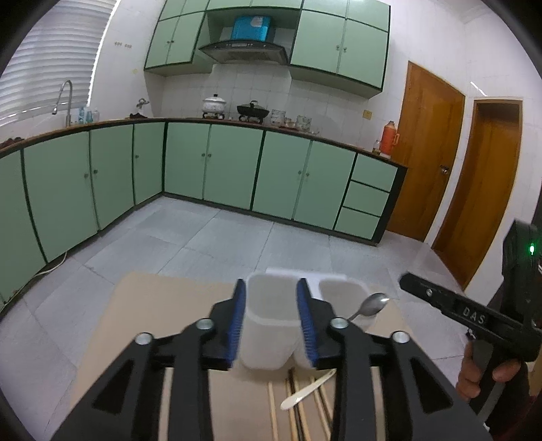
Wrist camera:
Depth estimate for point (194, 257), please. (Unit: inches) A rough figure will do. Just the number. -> 47
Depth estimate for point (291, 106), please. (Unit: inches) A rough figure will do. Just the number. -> 71
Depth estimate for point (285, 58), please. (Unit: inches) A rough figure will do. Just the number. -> 55
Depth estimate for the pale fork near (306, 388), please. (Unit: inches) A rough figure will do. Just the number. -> 8
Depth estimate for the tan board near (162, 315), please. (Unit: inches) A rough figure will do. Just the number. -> 11
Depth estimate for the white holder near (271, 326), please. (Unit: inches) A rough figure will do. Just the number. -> 7
